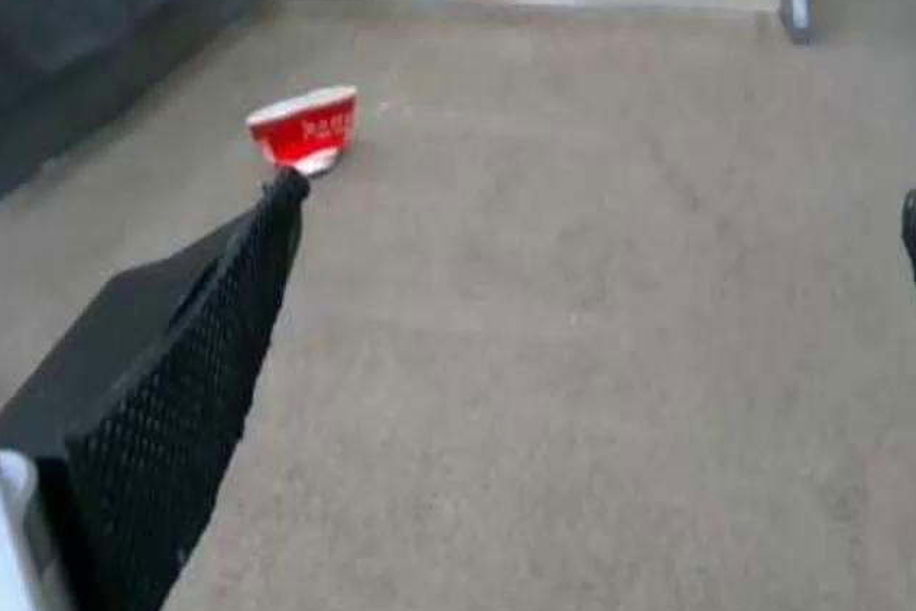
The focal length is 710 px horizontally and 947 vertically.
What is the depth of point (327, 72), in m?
1.307
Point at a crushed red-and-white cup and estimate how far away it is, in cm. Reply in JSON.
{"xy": [302, 132], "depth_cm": 104.2}
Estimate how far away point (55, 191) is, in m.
1.050
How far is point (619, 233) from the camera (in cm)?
92.7
